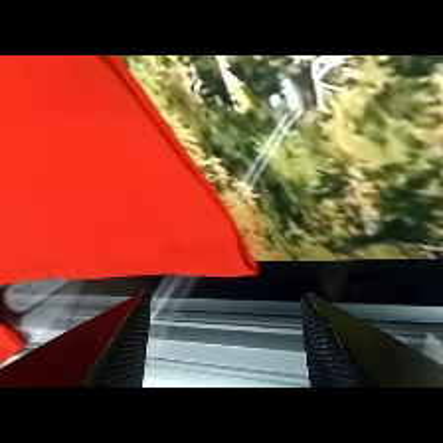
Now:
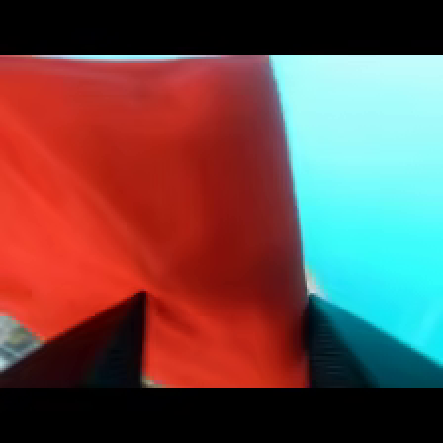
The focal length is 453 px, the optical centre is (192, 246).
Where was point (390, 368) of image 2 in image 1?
on the gripper
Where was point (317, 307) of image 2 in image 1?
on the gripper
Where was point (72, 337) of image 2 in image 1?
on the gripper
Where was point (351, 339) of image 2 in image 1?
on the gripper
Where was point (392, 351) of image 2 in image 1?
on the gripper
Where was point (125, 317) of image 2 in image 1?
on the gripper
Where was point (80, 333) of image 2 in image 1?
on the gripper
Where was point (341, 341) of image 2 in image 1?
on the gripper
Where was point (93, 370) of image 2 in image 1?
on the gripper
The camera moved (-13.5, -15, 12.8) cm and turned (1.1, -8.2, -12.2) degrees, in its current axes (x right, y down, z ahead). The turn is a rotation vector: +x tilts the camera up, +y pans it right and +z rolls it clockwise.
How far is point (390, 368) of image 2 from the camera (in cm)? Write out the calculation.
Match in image 1: it moves with the camera, so can't triangulate
Depth ≈ 10.4 cm
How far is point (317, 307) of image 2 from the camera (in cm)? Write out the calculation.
Match in image 1: it moves with the camera, so can't triangulate
Depth ≈ 14.7 cm
